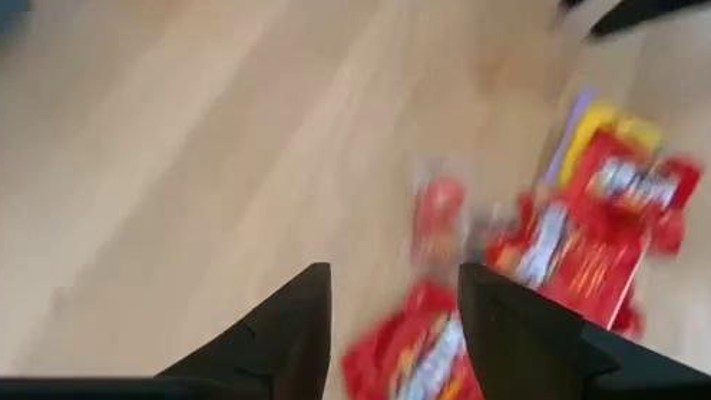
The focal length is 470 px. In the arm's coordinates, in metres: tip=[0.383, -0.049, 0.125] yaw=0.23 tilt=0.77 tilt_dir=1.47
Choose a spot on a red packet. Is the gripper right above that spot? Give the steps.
Red packet: pixel (423, 360)
Spot straight below the gripper: (295, 338)
Gap right in the image ~ 0.055 m
Gap up in the image ~ -0.012 m
Image right, in the arm's axes = (cos(yaw), sin(yaw)) = (cos(0.23), sin(0.23)) = (0.974, 0.228)
Image up, in the arm's axes = (-sin(yaw), cos(yaw)) = (-0.228, 0.974)
Move = gap right * image right + gap up * image up = 0.055 * (0.974, 0.228) + (-0.012) * (-0.228, 0.974) = (0.056, 0.001) m
Goal = tip + move = (0.383, -0.049) + (0.056, 0.001) = (0.439, -0.048) m
Length of the move = sqrt(0.056**2 + 0.001**2) = 0.056 m
Lined up (within 0.02 m)? 0.056 >= 0.02, so no
